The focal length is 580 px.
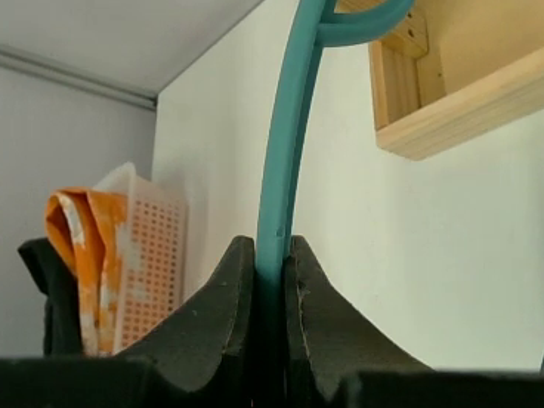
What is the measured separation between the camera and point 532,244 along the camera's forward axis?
1.332ft

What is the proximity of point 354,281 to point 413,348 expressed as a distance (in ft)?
0.305

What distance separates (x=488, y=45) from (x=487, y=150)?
89 mm

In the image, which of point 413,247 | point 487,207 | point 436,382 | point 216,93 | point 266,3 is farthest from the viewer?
point 216,93

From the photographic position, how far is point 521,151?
0.427 meters

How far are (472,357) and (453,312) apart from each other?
36mm

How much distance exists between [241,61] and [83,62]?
0.349m

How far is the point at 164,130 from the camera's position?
1011mm

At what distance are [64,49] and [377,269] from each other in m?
0.714

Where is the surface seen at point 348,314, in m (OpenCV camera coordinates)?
(0.013, 0.018, 0.096)

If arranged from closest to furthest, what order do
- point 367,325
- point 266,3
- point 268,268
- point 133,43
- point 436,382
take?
point 436,382
point 367,325
point 268,268
point 266,3
point 133,43

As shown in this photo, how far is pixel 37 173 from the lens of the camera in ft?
3.236

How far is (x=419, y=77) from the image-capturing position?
520mm

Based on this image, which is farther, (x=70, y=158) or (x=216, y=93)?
(x=70, y=158)

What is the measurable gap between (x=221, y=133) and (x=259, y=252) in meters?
0.724

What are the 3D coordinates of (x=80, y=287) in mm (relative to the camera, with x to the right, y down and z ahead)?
(-232, 100, 716)

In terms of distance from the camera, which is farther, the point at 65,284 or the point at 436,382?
the point at 65,284

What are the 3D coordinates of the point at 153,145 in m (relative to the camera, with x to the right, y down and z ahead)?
(-0.229, -0.114, 1.123)

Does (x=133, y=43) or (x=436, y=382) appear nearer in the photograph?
(x=436, y=382)

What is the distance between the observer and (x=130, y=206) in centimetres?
77.9

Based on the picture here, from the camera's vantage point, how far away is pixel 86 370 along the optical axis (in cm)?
3.5

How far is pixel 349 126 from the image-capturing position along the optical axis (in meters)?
0.599

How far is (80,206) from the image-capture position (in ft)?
2.334
